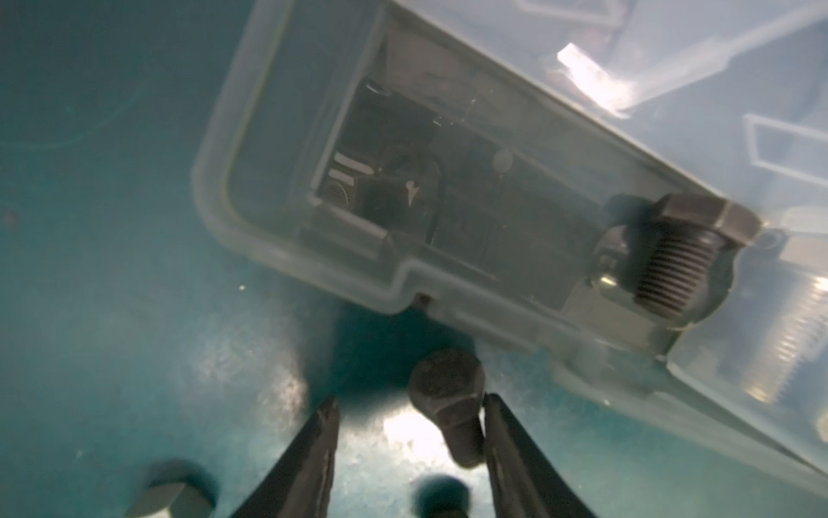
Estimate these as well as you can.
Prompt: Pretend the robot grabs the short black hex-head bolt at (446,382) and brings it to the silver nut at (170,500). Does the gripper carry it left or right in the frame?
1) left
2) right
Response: 1)

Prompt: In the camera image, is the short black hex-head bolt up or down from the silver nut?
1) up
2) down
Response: 1)

